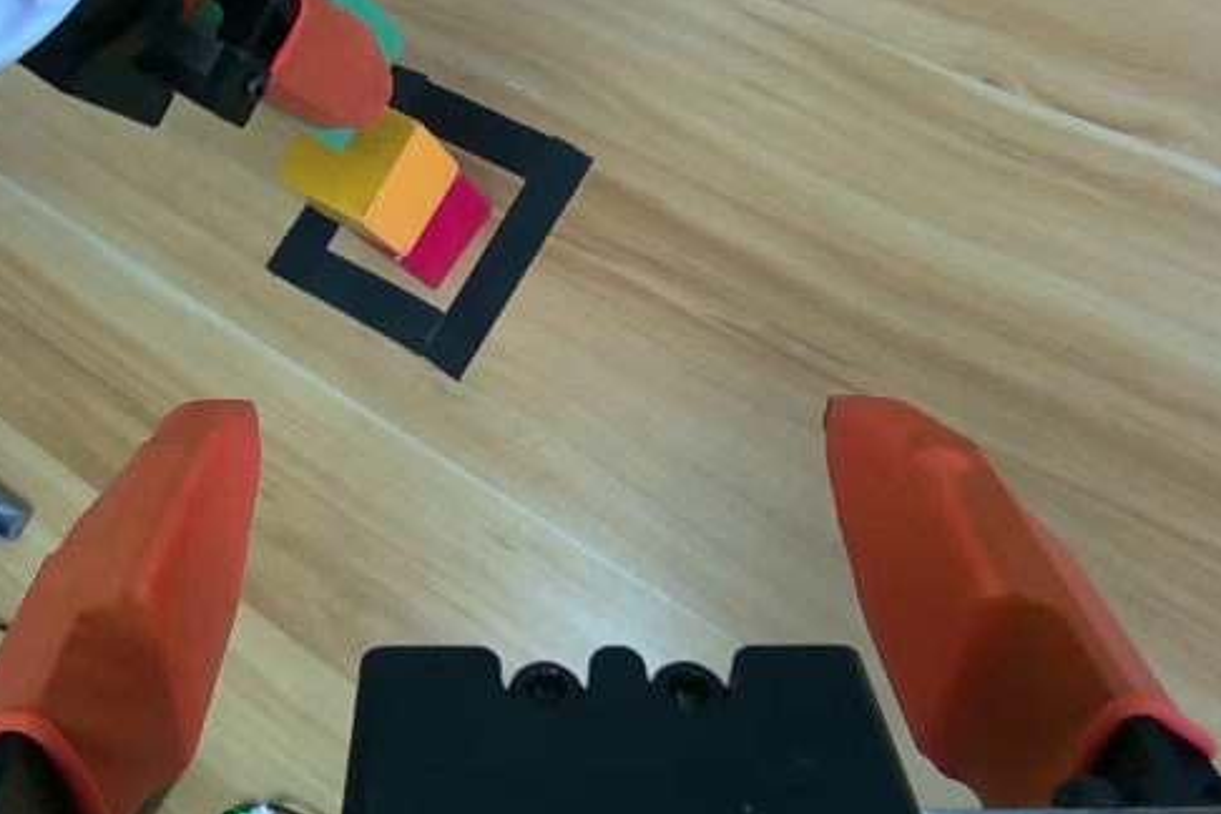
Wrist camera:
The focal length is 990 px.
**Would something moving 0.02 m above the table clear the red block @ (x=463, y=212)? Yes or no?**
No.

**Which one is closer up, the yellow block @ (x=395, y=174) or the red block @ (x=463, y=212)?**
The yellow block.

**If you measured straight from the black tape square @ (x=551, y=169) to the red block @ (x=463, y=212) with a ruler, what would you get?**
0.045 m.

